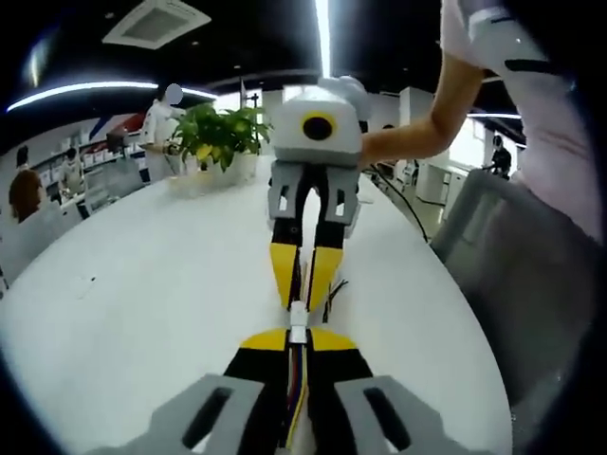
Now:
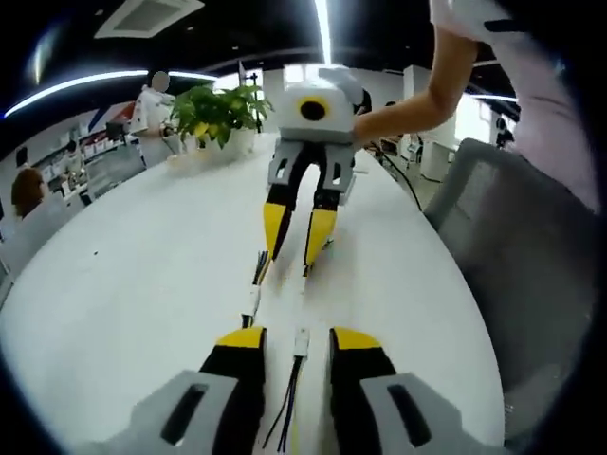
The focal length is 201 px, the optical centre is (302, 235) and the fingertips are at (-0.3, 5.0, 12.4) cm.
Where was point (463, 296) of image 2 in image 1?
[468, 321]
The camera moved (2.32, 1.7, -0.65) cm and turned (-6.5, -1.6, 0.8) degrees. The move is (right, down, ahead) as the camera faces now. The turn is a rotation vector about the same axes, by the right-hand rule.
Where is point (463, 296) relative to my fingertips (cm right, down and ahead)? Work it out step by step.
Same point in image 1: (468, 321)
Lens distortion: too large to triangulate
Depth ≈ 16.3 cm
Right of the camera ≈ 18.0 cm
Down from the camera ≈ 6.8 cm
Offset = (right, down, depth) − fingertips = (18.0, 6.8, 16.3) − (-0.3, 5.0, 12.4) = (18.3, 1.8, 3.9) cm
Would the fingertips close on that exact spot? no
